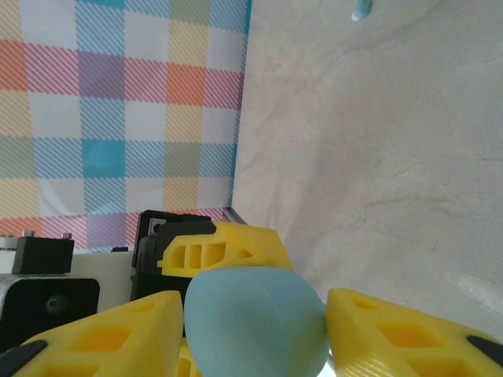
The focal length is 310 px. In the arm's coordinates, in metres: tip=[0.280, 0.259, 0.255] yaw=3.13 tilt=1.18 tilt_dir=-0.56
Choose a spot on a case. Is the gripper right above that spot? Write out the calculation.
Case: at (256, 322)
Going straight down, the gripper lands at: (252, 305)
Offset right in the image: about 0.005 m
Offset up in the image: about -0.004 m
Image right, in the arm's axes = (cos(yaw), sin(yaw)) = (cos(3.13), sin(3.13)) = (-1.000, 0.012)
Image up, in the arm's axes = (-sin(yaw), cos(yaw)) = (-0.012, -1.000)
Move = offset right * image right + offset up * image up = 0.005 * (-1.000, 0.012) + (-0.004) * (-0.012, -1.000) = (-0.005, 0.004) m
Goal = tip + move = (0.280, 0.259) + (-0.005, 0.004) = (0.275, 0.263) m
Length of the move = sqrt((-0.005)^2 + 0.004^2) = 0.006 m
Lined up (within 0.02 m)? 0.006 < 0.02, so yes
